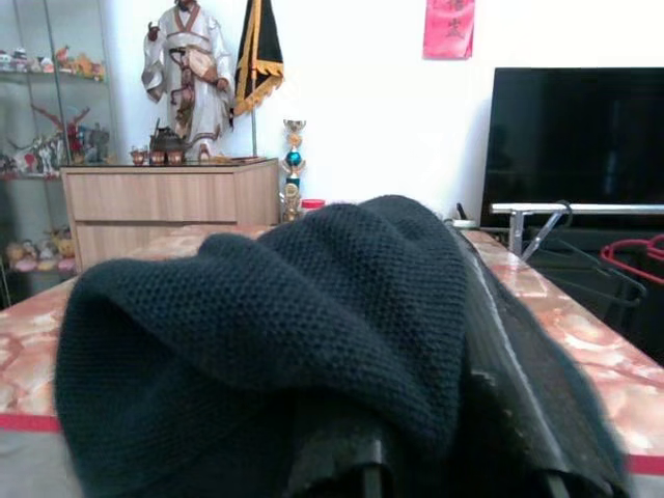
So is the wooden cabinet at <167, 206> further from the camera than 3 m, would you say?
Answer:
No
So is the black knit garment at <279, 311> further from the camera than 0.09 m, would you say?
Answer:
No
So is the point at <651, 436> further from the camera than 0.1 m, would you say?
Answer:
Yes
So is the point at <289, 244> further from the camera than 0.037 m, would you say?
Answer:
Yes
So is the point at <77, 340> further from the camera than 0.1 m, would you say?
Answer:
No
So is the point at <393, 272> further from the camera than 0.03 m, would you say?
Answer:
Yes
